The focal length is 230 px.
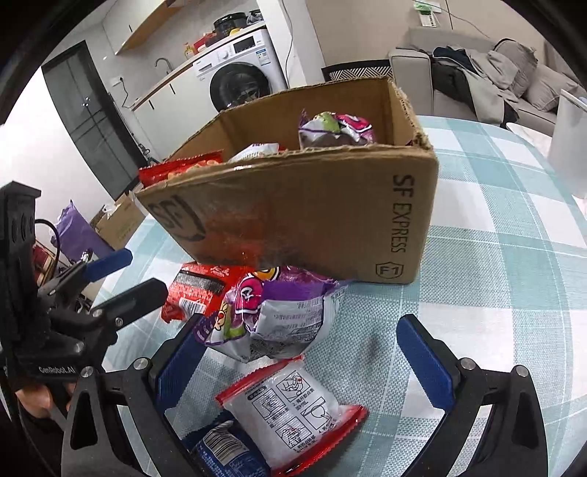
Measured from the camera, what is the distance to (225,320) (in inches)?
3.83

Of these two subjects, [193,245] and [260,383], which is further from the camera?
[193,245]

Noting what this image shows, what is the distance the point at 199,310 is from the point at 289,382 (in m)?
0.087

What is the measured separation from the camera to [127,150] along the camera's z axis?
1732mm

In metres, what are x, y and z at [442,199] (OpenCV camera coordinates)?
(0.132, -0.053, 0.183)

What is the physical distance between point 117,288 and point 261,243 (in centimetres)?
27.6

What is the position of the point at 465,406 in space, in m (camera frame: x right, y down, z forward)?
(0.048, 0.045, 0.042)

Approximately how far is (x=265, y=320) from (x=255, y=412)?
5.6 cm

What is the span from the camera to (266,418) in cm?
9.2

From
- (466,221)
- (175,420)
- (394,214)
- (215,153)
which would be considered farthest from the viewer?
(215,153)

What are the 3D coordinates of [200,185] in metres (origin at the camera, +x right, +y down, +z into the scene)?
(-0.058, -0.038, 0.111)

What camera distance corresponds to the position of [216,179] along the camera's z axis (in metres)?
0.104

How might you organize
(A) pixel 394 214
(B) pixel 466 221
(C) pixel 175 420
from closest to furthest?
1. (A) pixel 394 214
2. (C) pixel 175 420
3. (B) pixel 466 221

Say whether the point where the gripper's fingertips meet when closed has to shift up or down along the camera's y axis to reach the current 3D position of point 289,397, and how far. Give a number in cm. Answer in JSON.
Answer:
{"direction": "down", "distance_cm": 3.8}

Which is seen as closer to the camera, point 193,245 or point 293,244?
point 293,244

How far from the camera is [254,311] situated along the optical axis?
0.307 ft

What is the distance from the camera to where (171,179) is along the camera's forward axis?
0.379 feet

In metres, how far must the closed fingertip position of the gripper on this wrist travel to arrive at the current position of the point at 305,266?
0.039

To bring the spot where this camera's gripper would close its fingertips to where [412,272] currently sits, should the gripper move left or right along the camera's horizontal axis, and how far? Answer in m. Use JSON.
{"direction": "right", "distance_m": 0.066}

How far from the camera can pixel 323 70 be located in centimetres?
130.8

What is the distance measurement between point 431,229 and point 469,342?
9.7 centimetres

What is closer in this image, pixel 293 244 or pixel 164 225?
pixel 293 244

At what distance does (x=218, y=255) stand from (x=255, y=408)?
125 mm

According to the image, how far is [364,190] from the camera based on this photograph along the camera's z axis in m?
0.089

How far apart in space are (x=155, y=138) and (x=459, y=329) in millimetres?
2875

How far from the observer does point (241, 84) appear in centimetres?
120.6

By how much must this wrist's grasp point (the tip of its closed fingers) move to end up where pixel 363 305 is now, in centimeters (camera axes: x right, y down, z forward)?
(3.9, -0.2, 1.7)
